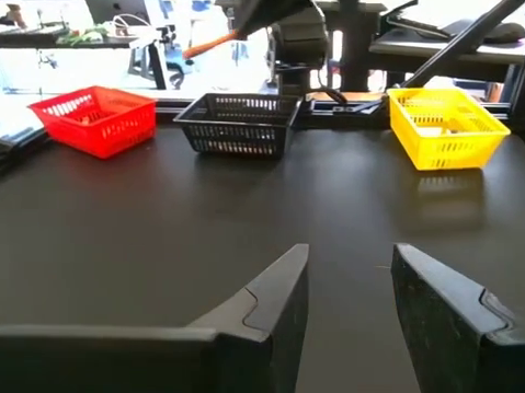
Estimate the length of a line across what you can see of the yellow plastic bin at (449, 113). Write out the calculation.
Physical span: about 14.7 cm
Edges: (392, 129), (508, 129)
Span in the image = 508 - 392 = 116 px
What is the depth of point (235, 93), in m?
0.552
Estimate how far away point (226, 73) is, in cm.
242.0
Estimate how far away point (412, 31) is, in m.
0.853
